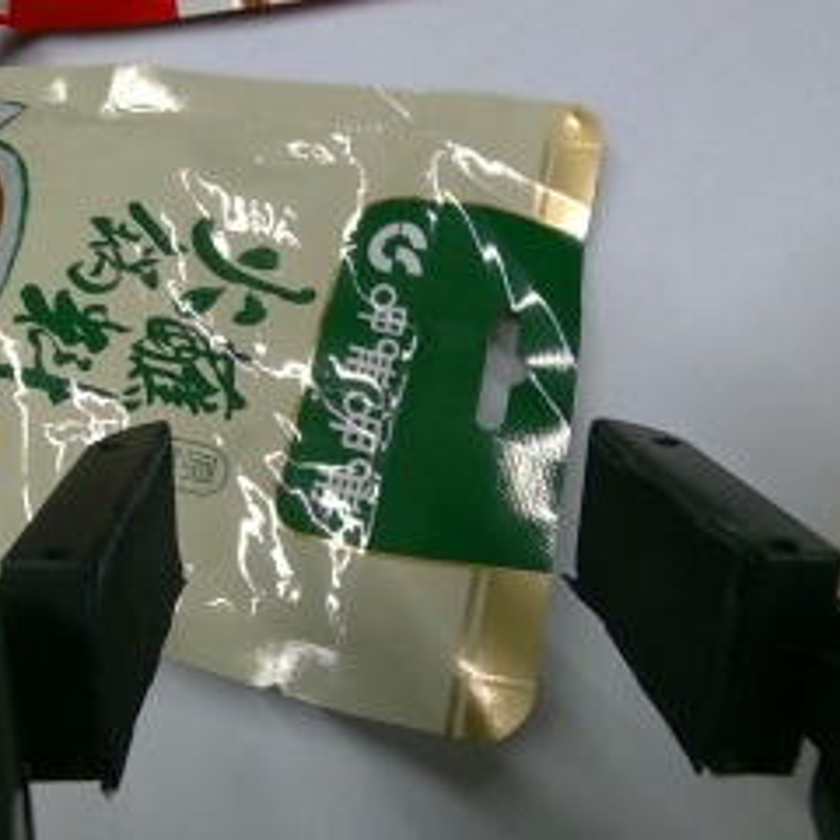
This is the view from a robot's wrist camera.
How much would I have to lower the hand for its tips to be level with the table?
About 2.7 cm.
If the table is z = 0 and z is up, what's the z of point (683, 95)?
About 0.0 cm.
